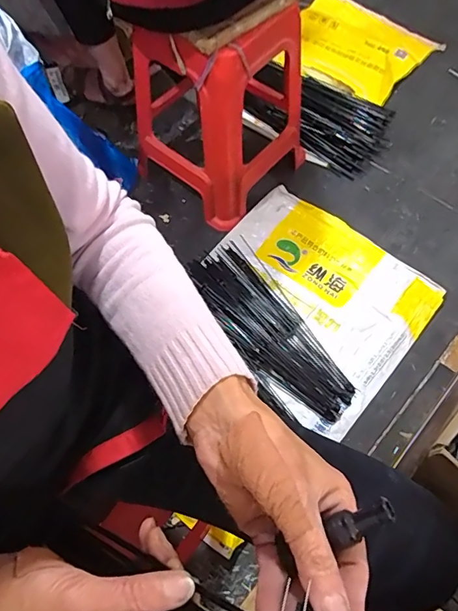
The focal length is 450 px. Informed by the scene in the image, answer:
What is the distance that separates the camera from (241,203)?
4.064 feet

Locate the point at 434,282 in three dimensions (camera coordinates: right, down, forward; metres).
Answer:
(0.530, -0.056, 1.171)

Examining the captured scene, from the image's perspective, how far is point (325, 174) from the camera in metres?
1.34

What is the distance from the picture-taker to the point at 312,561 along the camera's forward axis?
21.5cm

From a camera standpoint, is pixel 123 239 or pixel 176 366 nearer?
pixel 176 366

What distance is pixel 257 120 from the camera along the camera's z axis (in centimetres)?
142.5

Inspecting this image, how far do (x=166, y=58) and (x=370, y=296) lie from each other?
28.64 inches

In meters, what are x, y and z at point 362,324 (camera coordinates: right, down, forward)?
(0.336, 0.050, 1.128)

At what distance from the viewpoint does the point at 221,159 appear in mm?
1101

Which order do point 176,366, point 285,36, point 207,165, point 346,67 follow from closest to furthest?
point 176,366
point 285,36
point 207,165
point 346,67

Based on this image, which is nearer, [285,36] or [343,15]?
[285,36]

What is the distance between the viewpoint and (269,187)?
1324 mm

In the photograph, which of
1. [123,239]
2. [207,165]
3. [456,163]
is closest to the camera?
[123,239]

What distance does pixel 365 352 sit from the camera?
109.5 cm

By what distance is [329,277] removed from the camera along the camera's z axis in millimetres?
1195

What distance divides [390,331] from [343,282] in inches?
6.93

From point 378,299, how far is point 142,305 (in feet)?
3.04

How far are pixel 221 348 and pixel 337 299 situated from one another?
90.9 centimetres

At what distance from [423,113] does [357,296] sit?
0.72m

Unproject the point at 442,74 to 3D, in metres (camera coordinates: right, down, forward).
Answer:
(0.695, -0.748, 1.534)

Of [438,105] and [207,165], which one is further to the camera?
[438,105]

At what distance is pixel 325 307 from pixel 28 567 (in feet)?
3.22

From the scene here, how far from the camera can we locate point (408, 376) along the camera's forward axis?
1064 millimetres
